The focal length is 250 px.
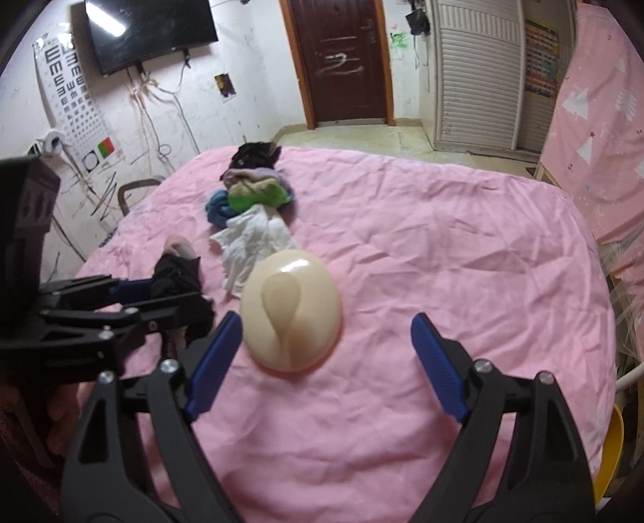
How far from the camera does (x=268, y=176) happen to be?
0.20 metres

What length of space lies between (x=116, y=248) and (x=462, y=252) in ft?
1.26

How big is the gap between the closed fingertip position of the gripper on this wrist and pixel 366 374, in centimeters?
3.5

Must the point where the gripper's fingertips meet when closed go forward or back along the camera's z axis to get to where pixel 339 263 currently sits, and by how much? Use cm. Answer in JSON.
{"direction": "forward", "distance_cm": 4.4}

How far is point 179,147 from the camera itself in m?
1.09

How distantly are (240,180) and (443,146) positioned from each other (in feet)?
6.60

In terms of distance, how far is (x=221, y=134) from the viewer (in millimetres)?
1461

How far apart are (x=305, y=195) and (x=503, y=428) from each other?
9.47 inches

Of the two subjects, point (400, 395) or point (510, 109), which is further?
point (510, 109)

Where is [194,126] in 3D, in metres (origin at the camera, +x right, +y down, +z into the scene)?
(-0.780, -0.760, 1.181)

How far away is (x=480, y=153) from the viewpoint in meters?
1.66

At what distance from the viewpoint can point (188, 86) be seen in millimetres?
1044

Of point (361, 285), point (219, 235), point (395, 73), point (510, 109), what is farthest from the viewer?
point (395, 73)

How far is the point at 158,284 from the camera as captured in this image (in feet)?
0.45

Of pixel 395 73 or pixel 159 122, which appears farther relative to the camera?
pixel 395 73

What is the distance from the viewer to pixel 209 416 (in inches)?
4.29

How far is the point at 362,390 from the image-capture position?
11.3cm

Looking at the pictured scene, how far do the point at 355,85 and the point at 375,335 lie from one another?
2.54 meters

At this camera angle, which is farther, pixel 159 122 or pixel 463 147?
pixel 463 147

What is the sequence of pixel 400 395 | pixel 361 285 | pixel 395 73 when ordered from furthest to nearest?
pixel 395 73 → pixel 361 285 → pixel 400 395

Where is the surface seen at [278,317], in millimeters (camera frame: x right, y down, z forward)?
(-24, 32, 120)

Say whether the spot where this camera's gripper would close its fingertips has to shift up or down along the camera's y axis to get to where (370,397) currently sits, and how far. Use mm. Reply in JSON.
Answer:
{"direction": "down", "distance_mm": 36}

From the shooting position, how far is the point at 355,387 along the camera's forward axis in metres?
0.12

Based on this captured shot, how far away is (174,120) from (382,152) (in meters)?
1.51

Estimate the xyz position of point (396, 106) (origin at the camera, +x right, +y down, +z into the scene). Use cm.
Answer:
(70.5, -147.7, 210.3)

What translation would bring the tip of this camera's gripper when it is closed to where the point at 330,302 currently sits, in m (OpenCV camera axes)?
(0.002, -0.009, 0.010)

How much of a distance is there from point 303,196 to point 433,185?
126 mm
